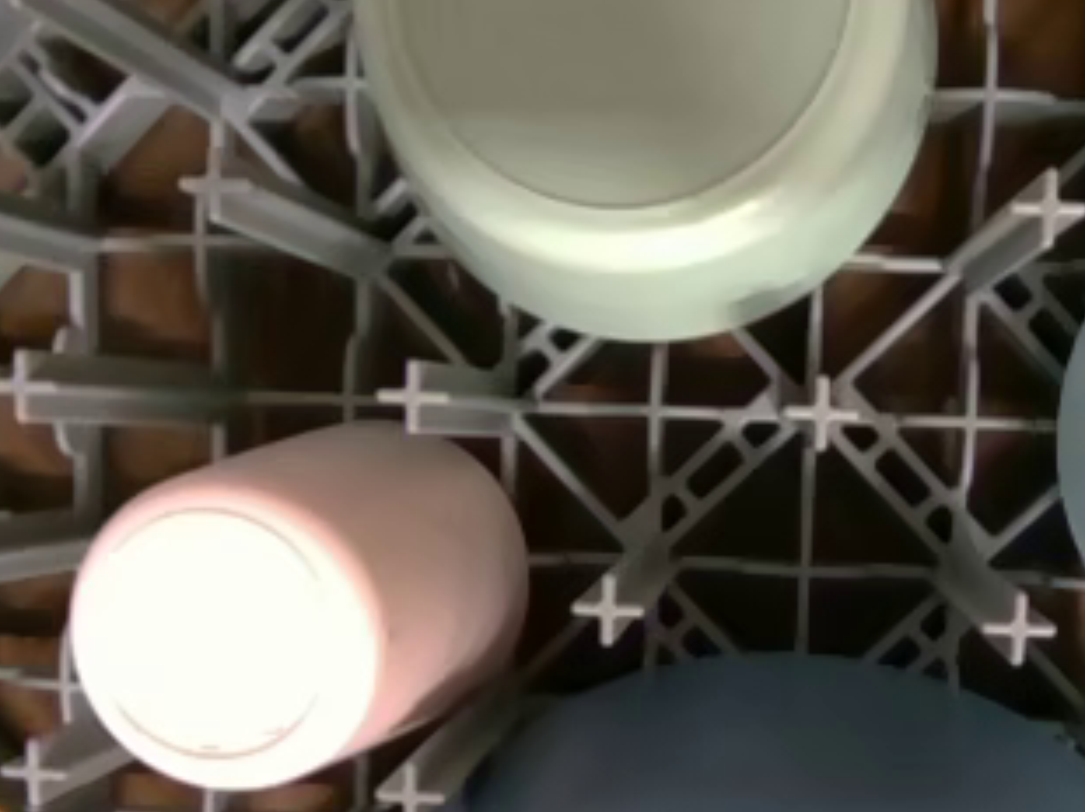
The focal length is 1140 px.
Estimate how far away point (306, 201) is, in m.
0.25
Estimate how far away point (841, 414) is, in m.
0.28
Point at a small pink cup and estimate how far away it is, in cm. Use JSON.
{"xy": [299, 596], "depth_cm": 19.5}
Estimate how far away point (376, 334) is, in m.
0.28
